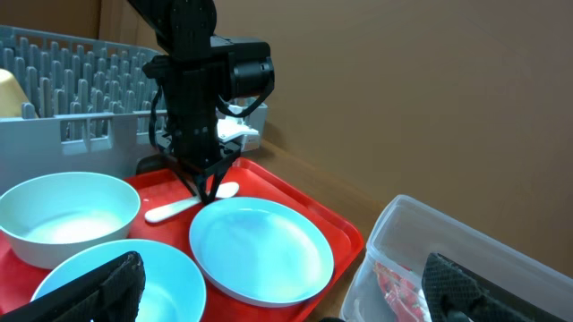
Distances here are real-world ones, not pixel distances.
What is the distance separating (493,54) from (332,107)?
0.296 metres

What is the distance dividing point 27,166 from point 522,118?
69.8 centimetres

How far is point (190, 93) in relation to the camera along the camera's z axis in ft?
1.028

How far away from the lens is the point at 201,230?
370mm

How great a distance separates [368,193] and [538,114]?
0.317 meters

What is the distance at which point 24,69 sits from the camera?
1.817ft

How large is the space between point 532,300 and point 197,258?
0.414 m

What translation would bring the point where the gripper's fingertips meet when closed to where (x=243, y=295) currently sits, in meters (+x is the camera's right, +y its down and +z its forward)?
(-0.040, 0.102, 0.197)

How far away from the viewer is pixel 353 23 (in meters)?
0.581

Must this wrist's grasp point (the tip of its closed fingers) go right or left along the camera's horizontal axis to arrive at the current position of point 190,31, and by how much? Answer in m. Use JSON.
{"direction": "left", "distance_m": 0.088}

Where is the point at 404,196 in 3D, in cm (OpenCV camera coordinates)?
(17.2, 5.2, 41.4)

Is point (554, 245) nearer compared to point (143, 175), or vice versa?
point (143, 175)

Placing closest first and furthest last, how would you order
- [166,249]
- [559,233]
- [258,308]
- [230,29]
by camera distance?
[166,249] → [258,308] → [559,233] → [230,29]

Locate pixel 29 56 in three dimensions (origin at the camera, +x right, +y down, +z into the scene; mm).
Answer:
(-515, -209, 583)

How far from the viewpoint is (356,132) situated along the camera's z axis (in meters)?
0.619

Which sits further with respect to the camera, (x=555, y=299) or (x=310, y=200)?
(x=310, y=200)

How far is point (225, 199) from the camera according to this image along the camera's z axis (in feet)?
1.398

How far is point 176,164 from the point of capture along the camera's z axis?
0.366m

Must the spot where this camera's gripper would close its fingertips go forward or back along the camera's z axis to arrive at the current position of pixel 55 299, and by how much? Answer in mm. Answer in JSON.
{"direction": "back", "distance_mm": 32}

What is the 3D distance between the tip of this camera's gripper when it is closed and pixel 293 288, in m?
0.263

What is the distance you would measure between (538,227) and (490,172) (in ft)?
0.380

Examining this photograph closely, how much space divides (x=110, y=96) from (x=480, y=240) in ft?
2.378

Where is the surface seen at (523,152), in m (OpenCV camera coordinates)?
(0.397, -0.012, 0.476)

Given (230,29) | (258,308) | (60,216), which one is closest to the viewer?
(258,308)

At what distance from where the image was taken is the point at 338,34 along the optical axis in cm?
59.9

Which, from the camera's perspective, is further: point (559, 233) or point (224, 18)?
point (224, 18)

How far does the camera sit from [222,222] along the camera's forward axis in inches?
15.66
